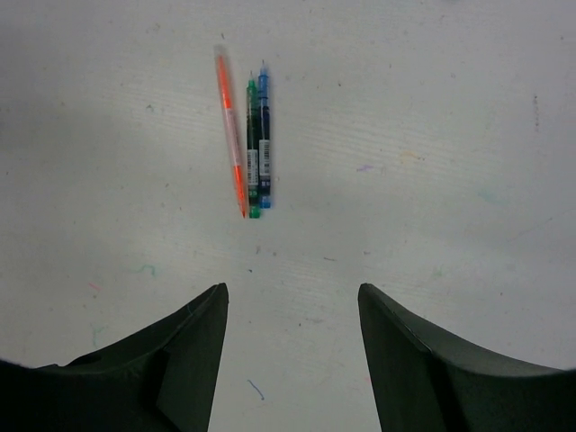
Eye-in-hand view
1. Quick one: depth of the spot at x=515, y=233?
The spot at x=515, y=233 sits about 28.9 cm away.
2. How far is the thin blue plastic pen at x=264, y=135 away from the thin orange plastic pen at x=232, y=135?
~2.7 cm
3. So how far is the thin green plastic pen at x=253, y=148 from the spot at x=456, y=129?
Approximately 16.7 cm.
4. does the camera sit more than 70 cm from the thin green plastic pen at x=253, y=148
no
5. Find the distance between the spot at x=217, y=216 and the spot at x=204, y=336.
Looks like 21.6 cm.
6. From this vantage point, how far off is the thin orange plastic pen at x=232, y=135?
29.8 cm, roughly.
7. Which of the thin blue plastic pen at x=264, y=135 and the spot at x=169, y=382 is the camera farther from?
It would be the thin blue plastic pen at x=264, y=135.
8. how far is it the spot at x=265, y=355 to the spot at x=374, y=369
roughly 23.0 cm
